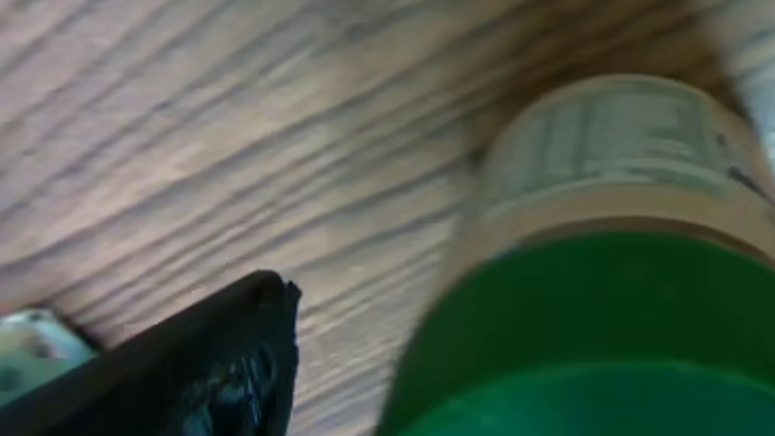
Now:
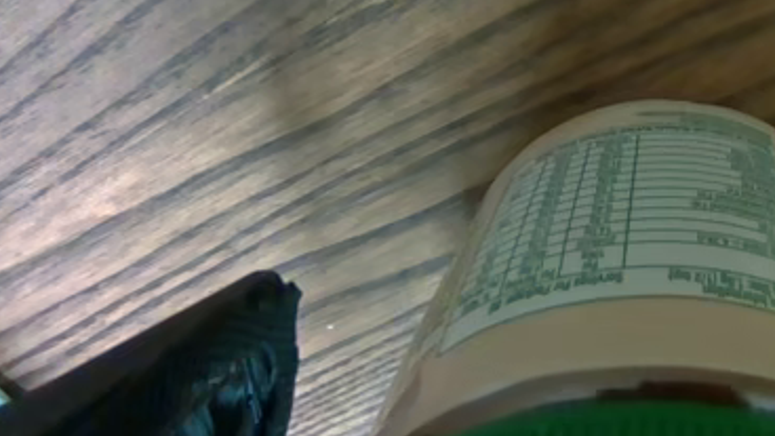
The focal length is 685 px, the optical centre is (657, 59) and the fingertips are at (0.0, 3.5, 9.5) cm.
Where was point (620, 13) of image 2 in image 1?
[591, 10]
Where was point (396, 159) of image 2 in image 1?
[417, 127]
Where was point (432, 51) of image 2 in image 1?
[445, 42]
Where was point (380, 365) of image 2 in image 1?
[399, 300]
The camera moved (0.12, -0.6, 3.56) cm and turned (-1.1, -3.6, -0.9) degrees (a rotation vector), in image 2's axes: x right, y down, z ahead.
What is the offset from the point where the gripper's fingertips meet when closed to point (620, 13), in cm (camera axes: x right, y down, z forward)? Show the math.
Match in image 1: (591, 10)
Lens distortion: small
Without the rotation = (591, 10) rotated by (1.1, 3.6, 0.9) degrees = (635, -4)
Parallax in y = -4 − 13 = -17 px
Pixels from centre = -4 − 59 = -63 px
Depth = (focal length × move down − pixels from centre × move ahead) ÷ parallax = (685 × (-0.6) − (-63) × 3.56) ÷ (-17) = (-411 − (-224.28)) ÷ (-17) = -186.72 ÷ (-17) = 11.0 cm
Right of the camera = (x − centre x) × depth ÷ focal length = (620 − 657) × 11.0 ÷ 685 = -0.6 cm
Down from the camera = (y − centre y) × depth ÷ focal length = (13 − 59) × 11.0 ÷ 685 = -0.7 cm
From the fingertips = (right, down, depth) − fingertips = (-0.6, -0.7, 11.0) − (0.0, 3.5, 9.5) = (-0.6, -4.2, 1.5) cm
If I closed now, would that point be between the fingertips? no
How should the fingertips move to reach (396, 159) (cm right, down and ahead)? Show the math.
Match in image 1: (417, 127)
Lens distortion: small
Without the rotation = (417, 127) rotated by (1.1, 3.6, 0.9) degrees = (464, 109)
Parallax in x = 464 − 396 = 68 px
Pixels from centre = 464 − 657 = -193 px
Depth = (focal length × move right − pixels from centre × move ahead) ÷ parallax = (685 × 0.12 − (-193) × 3.56) ÷ 68 = (82.2 − (-687.08)) ÷ 68 = 769.28 ÷ 68 = 11.3 cm
Right of the camera = (x − centre x) × depth ÷ focal length = (396 − 657) × 11.3 ÷ 685 = -4.3 cm
Down from the camera = (y − centre y) × depth ÷ focal length = (159 − 59) × 11.3 ÷ 685 = 1.6 cm
From the fingertips = (right, down, depth) − fingertips = (-4.3, 1.6, 11.3) − (0.0, 3.5, 9.5) = (-4.3, -1.9, 1.8) cm
If I closed now, would that point be between the fingertips? no
